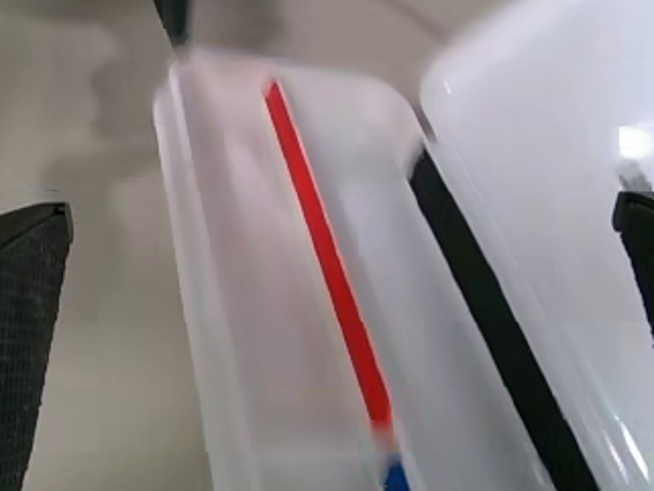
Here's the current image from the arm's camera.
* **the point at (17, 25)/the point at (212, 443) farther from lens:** point at (17, 25)
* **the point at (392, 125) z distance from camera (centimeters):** 29
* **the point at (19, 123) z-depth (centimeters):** 30
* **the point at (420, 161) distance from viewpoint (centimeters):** 27
